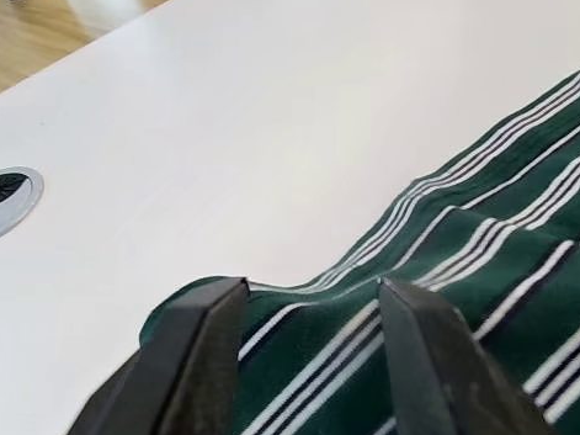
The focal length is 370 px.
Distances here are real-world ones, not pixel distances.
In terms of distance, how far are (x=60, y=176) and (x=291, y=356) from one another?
17.2 centimetres

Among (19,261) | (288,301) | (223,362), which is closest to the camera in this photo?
(223,362)

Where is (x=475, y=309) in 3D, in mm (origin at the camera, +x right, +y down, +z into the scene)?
(51, 25, 100)

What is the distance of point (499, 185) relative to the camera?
145 mm

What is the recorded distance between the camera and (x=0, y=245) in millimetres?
179

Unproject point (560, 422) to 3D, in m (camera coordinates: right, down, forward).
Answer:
(0.066, 0.050, 0.086)

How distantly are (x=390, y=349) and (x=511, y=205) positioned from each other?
8.8 centimetres

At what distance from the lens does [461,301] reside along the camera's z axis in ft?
0.338

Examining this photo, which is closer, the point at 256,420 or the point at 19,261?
the point at 256,420

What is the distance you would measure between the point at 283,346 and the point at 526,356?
0.063m

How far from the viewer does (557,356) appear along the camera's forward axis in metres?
0.091

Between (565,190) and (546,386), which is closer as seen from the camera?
(546,386)

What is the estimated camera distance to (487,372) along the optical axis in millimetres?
59

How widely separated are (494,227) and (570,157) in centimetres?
5.6

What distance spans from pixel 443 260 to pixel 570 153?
0.080 metres

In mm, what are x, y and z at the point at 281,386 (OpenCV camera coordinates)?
(-2, 46, 98)

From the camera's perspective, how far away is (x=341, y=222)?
0.515 ft

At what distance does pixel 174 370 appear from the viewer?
0.197 feet

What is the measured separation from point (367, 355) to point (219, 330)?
4.4 centimetres

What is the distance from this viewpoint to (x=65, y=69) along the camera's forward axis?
0.291 m

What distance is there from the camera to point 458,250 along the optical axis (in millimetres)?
121

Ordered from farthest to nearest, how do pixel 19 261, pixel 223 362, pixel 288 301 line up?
pixel 19 261
pixel 288 301
pixel 223 362

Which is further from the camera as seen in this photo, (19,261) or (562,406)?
(19,261)
